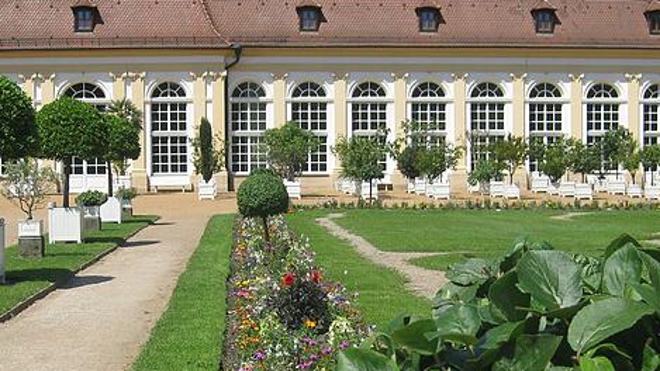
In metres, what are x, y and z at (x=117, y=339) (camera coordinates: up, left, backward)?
(-1.56, 2.16, -10.97)

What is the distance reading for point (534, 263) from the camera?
6.68ft

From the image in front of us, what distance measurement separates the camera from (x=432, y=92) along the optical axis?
155 ft

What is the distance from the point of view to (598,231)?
24.9 m

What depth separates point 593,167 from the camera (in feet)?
145

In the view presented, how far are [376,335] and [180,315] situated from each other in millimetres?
9847

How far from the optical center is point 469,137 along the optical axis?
4728cm

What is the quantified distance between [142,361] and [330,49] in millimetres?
37086

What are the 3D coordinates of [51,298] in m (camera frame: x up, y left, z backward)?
(-1.48, 3.65, -14.15)

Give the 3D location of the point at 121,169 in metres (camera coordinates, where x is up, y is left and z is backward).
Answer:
(0.64, 8.26, -42.79)

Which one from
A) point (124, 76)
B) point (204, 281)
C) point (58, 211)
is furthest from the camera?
point (124, 76)

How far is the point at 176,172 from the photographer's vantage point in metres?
45.9

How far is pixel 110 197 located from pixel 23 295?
52.4ft

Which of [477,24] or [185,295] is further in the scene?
[477,24]

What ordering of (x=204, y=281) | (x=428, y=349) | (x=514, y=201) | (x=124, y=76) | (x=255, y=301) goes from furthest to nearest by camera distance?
(x=124, y=76), (x=514, y=201), (x=204, y=281), (x=255, y=301), (x=428, y=349)

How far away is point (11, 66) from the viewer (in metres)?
44.3

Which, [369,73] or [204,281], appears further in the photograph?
[369,73]

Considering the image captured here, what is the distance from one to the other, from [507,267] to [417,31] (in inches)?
1759

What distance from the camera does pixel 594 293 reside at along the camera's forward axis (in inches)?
81.1

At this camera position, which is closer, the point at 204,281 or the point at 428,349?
the point at 428,349

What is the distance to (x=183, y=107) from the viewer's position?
45.7m

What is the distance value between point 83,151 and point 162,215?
352 inches

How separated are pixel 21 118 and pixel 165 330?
6.92 m
